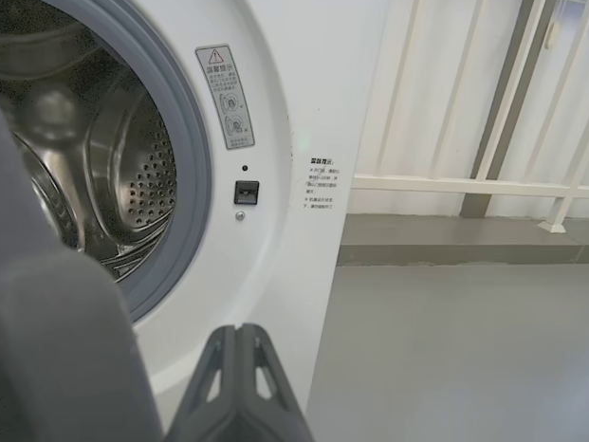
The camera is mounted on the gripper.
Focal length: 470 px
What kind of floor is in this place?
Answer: A smooth, plain grey floor
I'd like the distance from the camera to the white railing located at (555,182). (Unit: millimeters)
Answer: 1629
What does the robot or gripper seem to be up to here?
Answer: It seems to be working at the open front of a washing machine, perhaps handling its door or laundry.
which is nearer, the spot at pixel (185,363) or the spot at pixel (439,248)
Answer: spot at pixel (185,363)
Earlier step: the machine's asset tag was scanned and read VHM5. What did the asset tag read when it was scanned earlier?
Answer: The asset tag read VHM5.
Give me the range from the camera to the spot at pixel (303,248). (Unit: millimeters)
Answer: 433
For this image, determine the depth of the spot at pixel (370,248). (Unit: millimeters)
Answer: 1369
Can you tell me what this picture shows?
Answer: It shows a close view of an open white front-loading washing machine with a metal drum, with grey gripper parts in the foreground and a white railing to the right.
